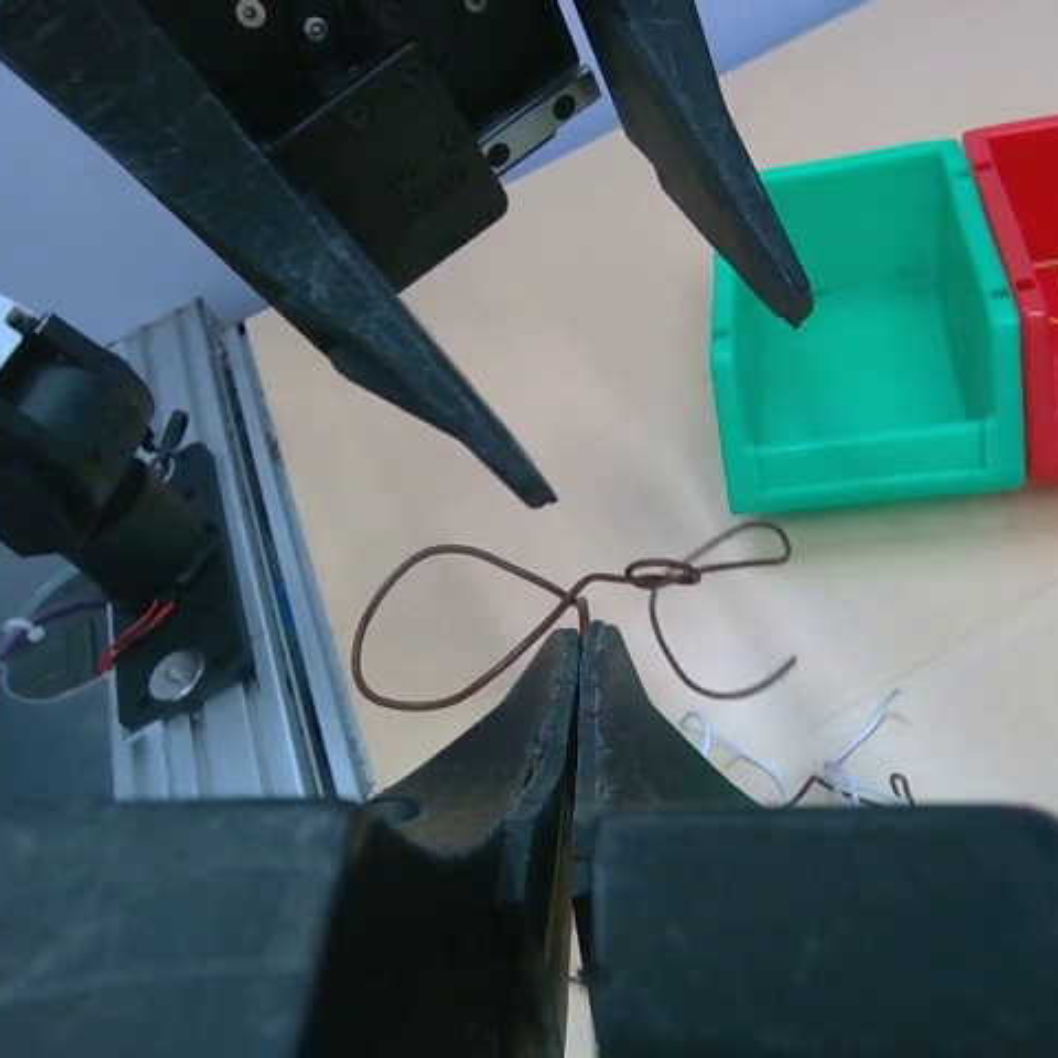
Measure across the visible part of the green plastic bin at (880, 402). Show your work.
True size ~ 11.8 cm
Edge pixels: (713, 341), (1016, 312)
Size in pixels = sqrt((1016 - 713)**2 + (341 - 312)**2) = 304 px
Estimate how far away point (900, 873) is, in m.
0.032
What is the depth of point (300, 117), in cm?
18.2
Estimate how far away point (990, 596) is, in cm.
35.1
